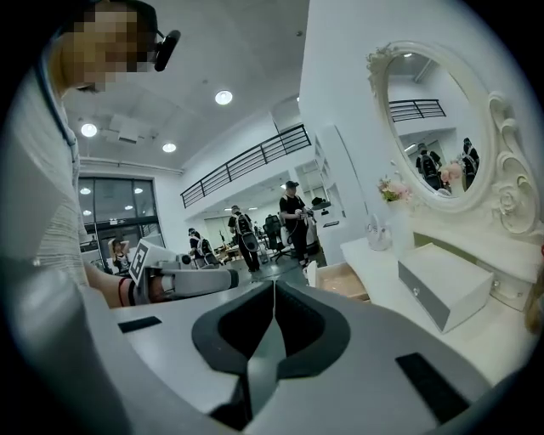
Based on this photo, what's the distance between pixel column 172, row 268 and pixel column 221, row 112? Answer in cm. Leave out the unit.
511.9
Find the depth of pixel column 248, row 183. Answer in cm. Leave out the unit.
406.4
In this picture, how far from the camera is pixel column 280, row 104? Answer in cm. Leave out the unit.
363.1
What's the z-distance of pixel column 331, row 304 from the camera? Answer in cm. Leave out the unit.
6.2
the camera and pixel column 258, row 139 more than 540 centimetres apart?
no
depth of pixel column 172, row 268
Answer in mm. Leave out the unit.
157
